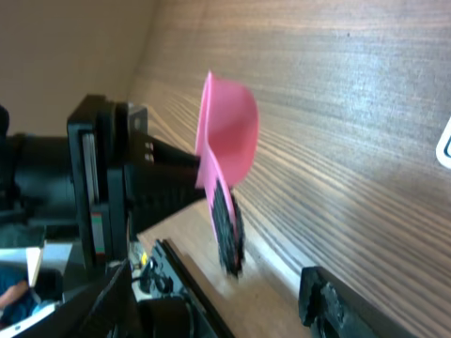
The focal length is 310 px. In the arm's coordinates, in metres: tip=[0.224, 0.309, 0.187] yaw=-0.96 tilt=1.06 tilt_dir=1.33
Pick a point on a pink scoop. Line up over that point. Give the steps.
Pink scoop: pixel (228, 118)
Spot straight below the gripper: (431, 268)
Error right in the picture: about -0.042 m
Error up in the picture: about 0.083 m
Picture right, in the arm's axes = (cos(yaw), sin(yaw)) = (cos(-0.96), sin(-0.96)) = (0.574, -0.819)
Picture up, in the arm's axes = (-sin(yaw), cos(yaw)) = (0.819, 0.574)
Move = error right * picture right + error up * picture up = -0.042 * (0.574, -0.819) + 0.083 * (0.819, 0.574) = (0.044, 0.082) m
Target = tip + move = (0.224, 0.309) + (0.044, 0.082) = (0.268, 0.391) m
Distance to move = sqrt(0.044^2 + 0.082^2) = 0.093 m
Already lined up (within 0.02 m)? 0.093 >= 0.02, so no
